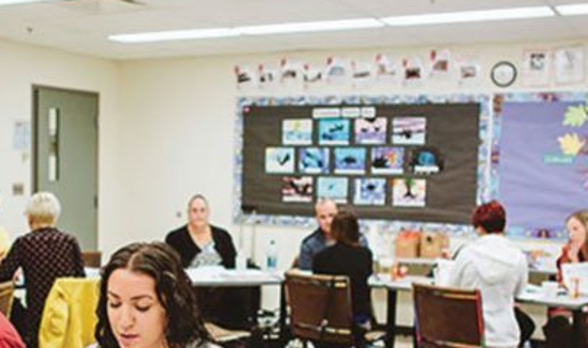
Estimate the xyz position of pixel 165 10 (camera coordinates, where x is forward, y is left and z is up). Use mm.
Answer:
(6430, 950, 1189)

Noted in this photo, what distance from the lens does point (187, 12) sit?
6.48 m

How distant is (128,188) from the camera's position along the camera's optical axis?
9.38m

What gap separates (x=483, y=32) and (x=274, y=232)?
278 centimetres

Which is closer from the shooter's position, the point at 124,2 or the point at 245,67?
the point at 124,2

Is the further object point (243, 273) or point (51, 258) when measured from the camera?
point (243, 273)

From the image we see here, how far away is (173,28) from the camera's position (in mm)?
7246

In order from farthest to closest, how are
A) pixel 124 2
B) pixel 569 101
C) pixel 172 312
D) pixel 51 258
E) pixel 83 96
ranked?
1. pixel 83 96
2. pixel 569 101
3. pixel 124 2
4. pixel 51 258
5. pixel 172 312

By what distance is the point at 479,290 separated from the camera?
199 inches

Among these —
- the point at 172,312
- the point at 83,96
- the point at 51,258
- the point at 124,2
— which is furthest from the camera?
the point at 83,96

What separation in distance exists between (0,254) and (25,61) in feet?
8.58

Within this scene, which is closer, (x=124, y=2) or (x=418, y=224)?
(x=124, y=2)

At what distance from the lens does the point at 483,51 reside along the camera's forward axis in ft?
25.6

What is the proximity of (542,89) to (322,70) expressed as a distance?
200cm

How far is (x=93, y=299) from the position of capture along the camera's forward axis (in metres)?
4.57

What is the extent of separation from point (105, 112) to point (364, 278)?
4481 millimetres

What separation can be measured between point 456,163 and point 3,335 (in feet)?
19.9

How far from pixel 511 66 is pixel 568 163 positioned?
0.96m

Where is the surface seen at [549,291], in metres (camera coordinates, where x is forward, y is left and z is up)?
(5.84, -1.68, -0.79)

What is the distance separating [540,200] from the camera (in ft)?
25.0

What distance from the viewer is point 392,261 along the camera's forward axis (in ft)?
26.1

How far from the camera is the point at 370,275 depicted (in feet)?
19.6

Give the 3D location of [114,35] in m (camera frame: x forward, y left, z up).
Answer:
(7.60, 1.57, 1.20)
